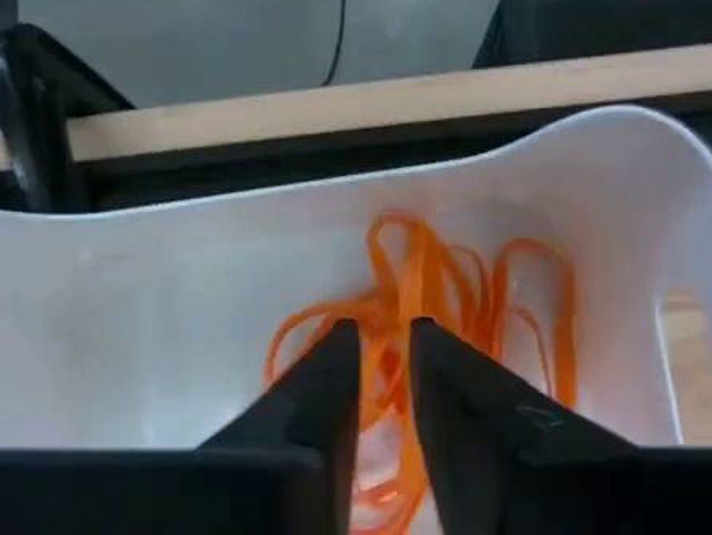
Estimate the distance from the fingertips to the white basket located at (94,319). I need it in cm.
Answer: 12.9 cm
